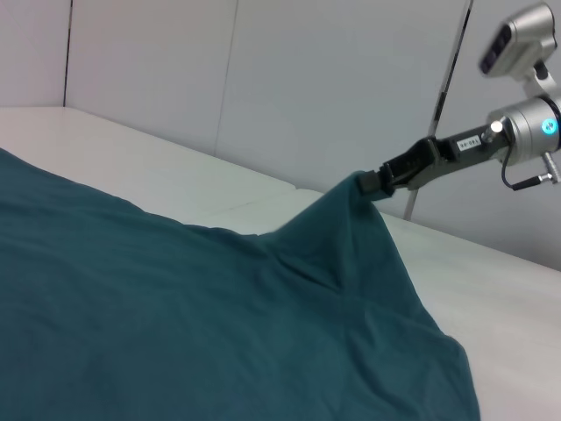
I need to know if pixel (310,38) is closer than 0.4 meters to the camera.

no

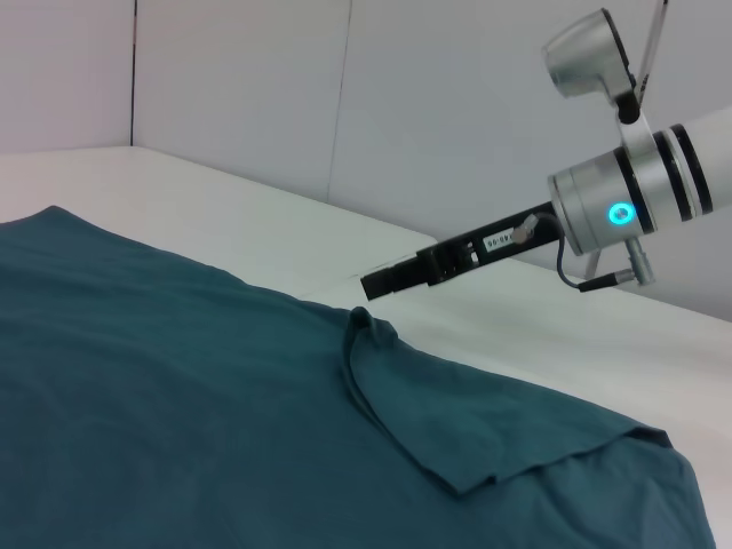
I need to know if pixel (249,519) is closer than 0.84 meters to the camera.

yes

